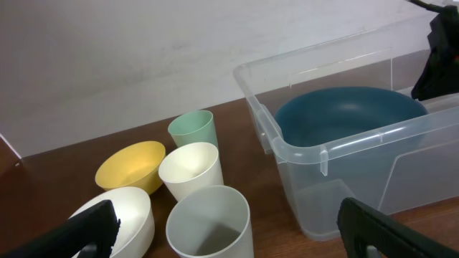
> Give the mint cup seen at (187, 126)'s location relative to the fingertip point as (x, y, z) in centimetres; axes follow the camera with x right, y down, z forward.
-7.2, -3.9, 30.4
